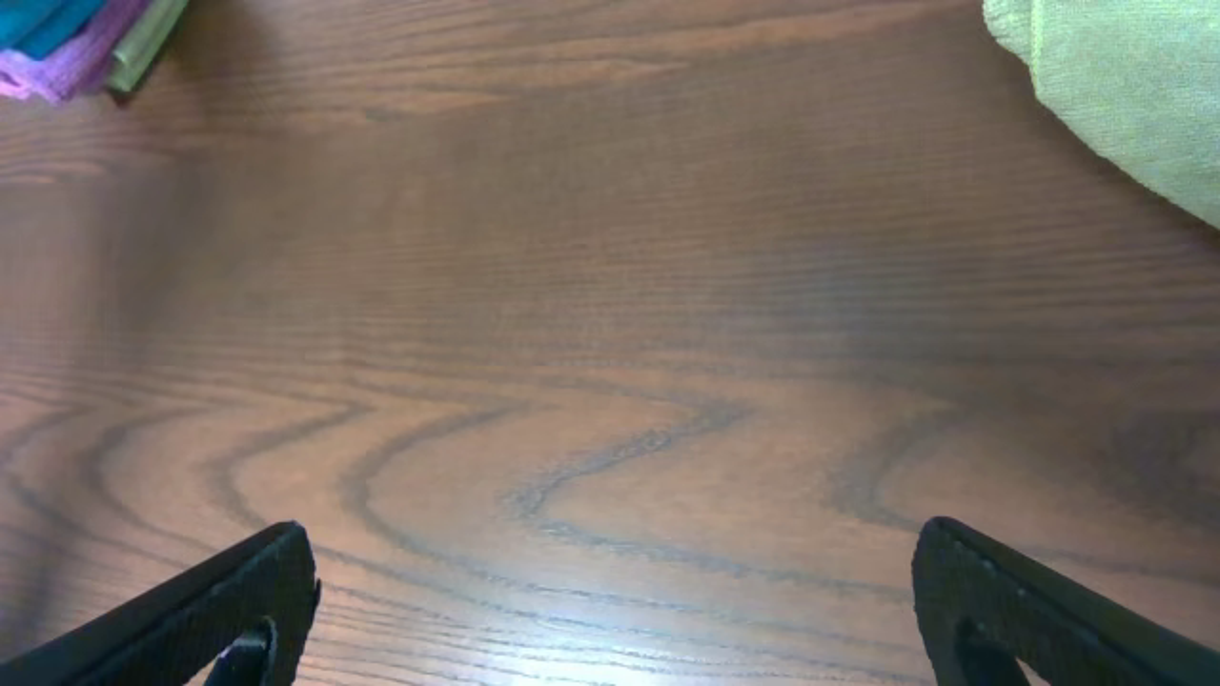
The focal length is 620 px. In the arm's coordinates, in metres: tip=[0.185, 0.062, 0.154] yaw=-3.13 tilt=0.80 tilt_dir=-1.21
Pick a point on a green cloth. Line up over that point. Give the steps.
Green cloth: at (1119, 56)
Where the gripper would land: (745, 553)
Error right in the picture ≈ 0.152 m
Error up in the picture ≈ 0.176 m
Picture right, in the arm's axes = (cos(yaw), sin(yaw)) = (cos(-3.13), sin(-3.13)) = (-1.000, -0.012)
Picture up, in the arm's axes = (-sin(yaw), cos(yaw)) = (0.012, -1.000)
Move = error right * picture right + error up * picture up = 0.152 * (-1.000, -0.012) + 0.176 * (0.012, -1.000) = (-0.150, -0.178) m
New position = tip + move = (0.185, 0.062) + (-0.150, -0.178) = (0.035, -0.116) m
Distance to move = sqrt((-0.150)^2 + (-0.178)^2) = 0.233 m
Lined up already (within 0.02 m)? 0.233 >= 0.02, so no
